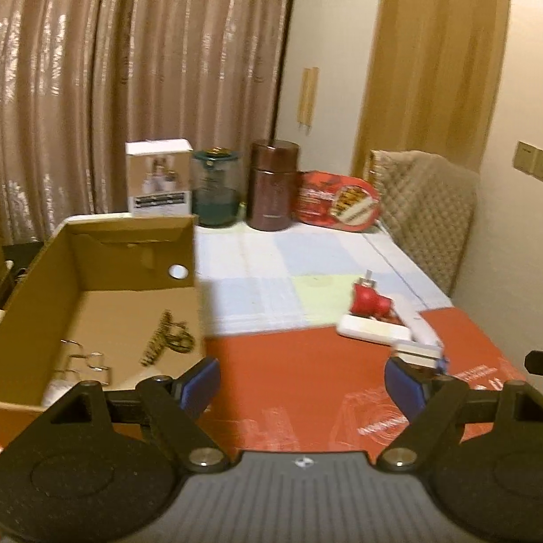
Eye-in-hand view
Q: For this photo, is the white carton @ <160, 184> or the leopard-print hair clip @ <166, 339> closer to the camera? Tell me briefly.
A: Going with the leopard-print hair clip.
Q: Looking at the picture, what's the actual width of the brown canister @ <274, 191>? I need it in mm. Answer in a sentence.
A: That'd be about 114 mm.
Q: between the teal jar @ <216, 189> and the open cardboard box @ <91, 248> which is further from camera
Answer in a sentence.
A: My answer is the teal jar.
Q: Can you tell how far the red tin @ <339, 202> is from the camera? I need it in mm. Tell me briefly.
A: 775 mm, roughly.
